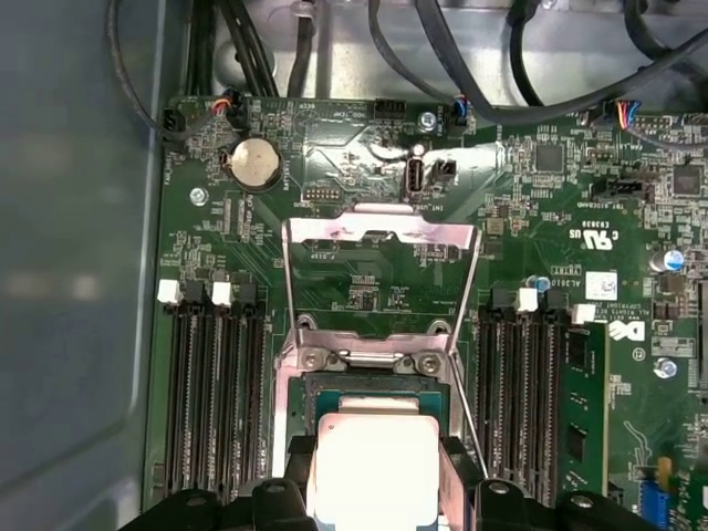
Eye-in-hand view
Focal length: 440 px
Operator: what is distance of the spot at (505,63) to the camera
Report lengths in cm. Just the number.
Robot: 19.9
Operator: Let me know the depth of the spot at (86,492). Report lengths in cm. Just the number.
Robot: 14.4
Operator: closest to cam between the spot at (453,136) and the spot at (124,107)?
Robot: spot at (124,107)
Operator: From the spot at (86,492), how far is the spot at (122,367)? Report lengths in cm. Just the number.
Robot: 4.2
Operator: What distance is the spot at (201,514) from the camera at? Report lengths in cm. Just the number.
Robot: 9.4
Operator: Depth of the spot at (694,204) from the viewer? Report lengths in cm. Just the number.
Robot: 18.2
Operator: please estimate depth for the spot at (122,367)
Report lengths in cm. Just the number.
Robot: 16.4
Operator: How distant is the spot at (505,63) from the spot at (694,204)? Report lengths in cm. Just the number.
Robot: 10.1
